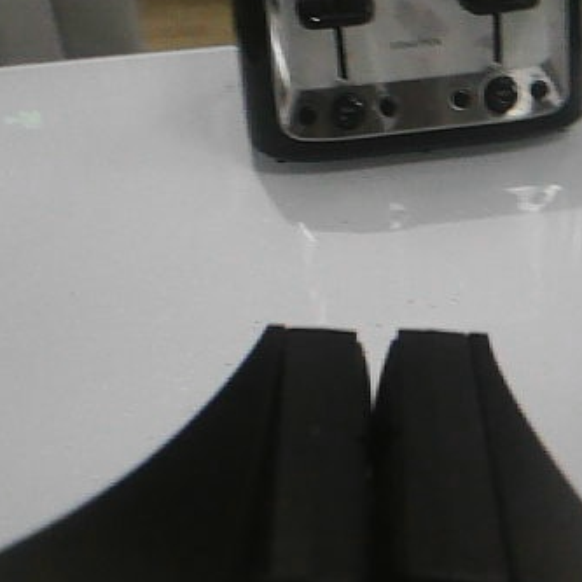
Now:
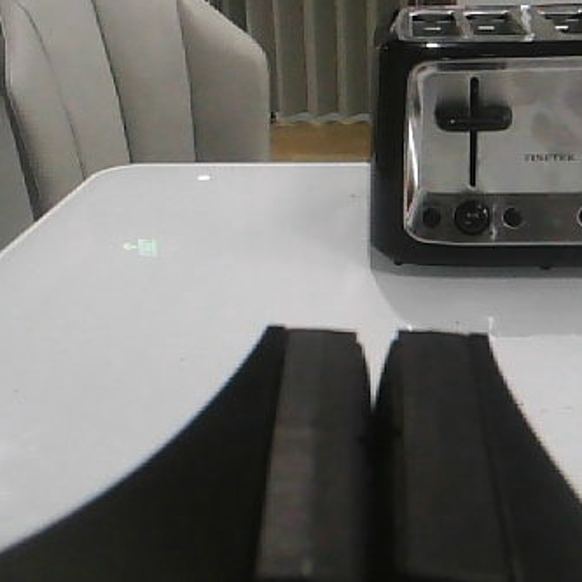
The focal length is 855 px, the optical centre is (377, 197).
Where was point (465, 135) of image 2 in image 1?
[329, 31]
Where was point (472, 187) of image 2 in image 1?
[344, 81]
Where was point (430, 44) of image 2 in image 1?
out of view
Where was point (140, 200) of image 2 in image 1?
[4, 115]
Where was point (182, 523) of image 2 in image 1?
on the gripper
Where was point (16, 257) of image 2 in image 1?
out of view
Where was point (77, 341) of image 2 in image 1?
out of view
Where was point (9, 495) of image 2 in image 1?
out of view
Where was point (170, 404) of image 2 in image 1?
[67, 346]
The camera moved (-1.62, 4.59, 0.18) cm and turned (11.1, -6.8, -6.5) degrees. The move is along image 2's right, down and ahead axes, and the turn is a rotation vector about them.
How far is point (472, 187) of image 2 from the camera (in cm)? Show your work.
In image 1: (344, 81)
Lens distortion: small
Without the rotation = (344, 81) rotated by (-11.1, 6.8, 6.5) degrees = (450, 250)
Parallax in y = 250 - 187 = 63 px
Pixels from centre = 250 - 197 = 53 px
Depth = (focal length × move down - pixels from centre × move ahead) / parallax = (855 × 4.59 - 53 × 0.18) / 63 = (3924.45 - 9.54) / 63 = 3914.91 / 63 = 62.1 cm
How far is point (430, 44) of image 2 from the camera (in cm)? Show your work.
In image 1: out of view, so can't triangulate
Depth ≈ 60.9 cm
